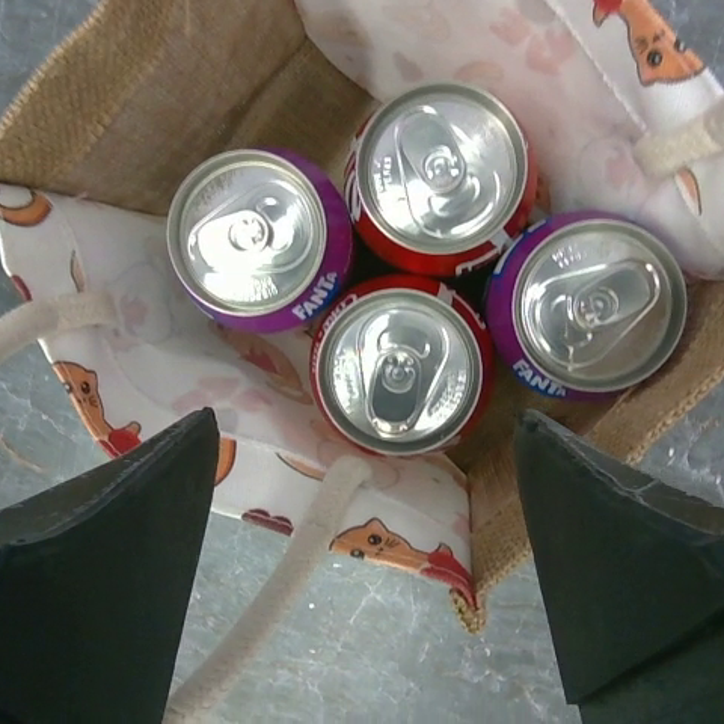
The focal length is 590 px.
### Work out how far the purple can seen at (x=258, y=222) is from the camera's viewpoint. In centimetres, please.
19.2 cm

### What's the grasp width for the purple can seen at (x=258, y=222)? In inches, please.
2.4 in

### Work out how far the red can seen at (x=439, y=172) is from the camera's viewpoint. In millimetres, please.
185 mm

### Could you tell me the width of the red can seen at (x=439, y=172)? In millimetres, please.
60 mm

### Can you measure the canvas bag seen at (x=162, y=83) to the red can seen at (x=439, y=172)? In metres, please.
0.096 m

